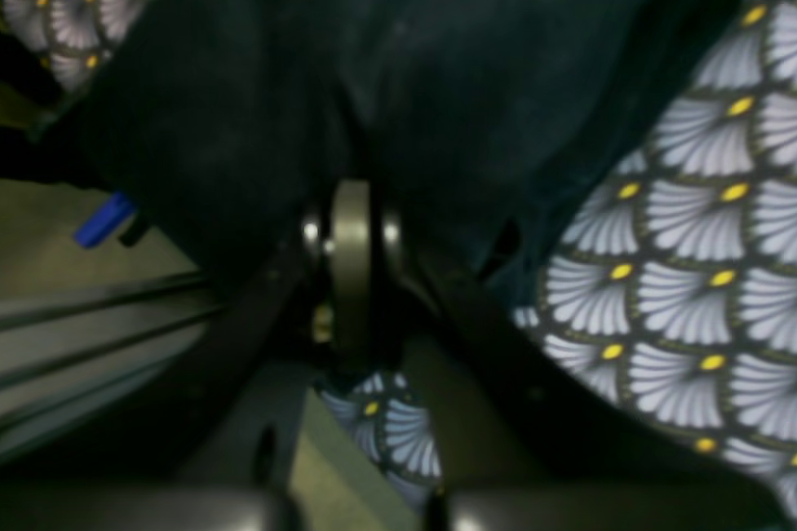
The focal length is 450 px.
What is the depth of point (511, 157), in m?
0.144
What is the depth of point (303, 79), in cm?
16.2
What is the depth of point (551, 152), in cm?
14.2
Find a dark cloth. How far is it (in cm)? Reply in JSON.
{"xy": [458, 75], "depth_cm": 14.5}
